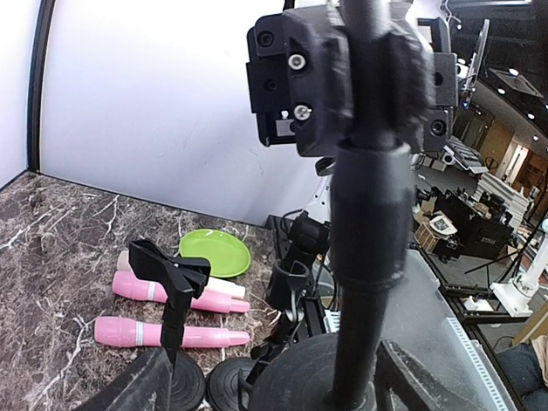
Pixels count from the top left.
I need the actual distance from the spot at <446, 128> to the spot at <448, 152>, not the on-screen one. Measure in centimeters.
approximately 64.2 cm
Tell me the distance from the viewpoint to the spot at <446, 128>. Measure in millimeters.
approximately 122 mm
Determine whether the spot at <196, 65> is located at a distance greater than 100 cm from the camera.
no
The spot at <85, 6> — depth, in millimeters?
approximately 522 mm
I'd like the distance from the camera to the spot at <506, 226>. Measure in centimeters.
approximately 298.4 cm
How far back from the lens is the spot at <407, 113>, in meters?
approximately 0.060 m
